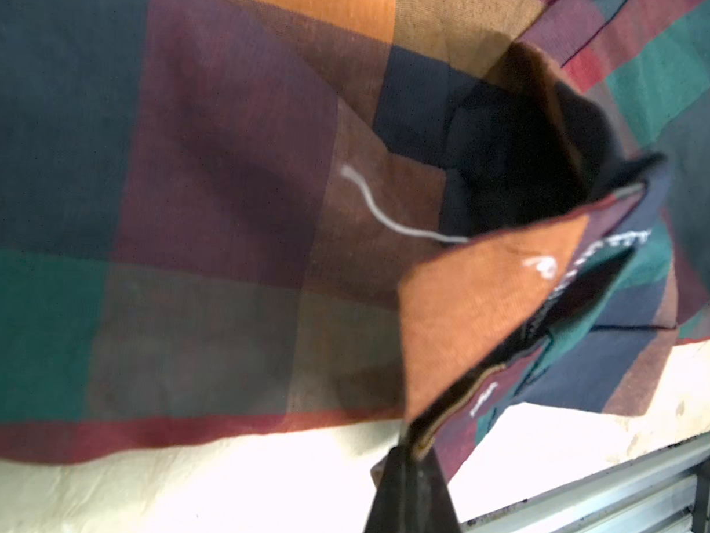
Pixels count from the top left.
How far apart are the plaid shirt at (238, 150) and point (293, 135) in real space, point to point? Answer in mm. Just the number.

15

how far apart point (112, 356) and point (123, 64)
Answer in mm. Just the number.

65

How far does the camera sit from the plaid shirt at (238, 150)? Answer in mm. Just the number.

109

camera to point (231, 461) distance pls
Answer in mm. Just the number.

138

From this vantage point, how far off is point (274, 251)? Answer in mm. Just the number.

120

